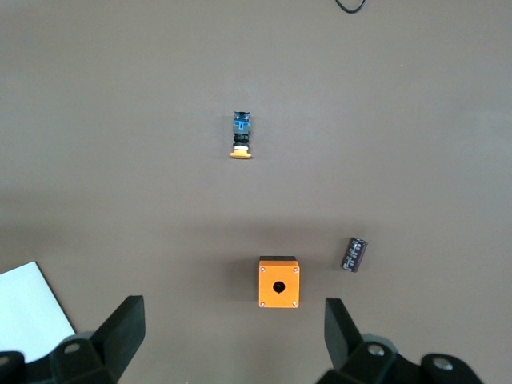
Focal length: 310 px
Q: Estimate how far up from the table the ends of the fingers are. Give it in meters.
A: about 0.441 metres
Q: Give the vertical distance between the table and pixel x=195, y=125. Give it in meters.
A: about 0.000 metres
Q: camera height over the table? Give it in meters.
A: about 0.598 metres
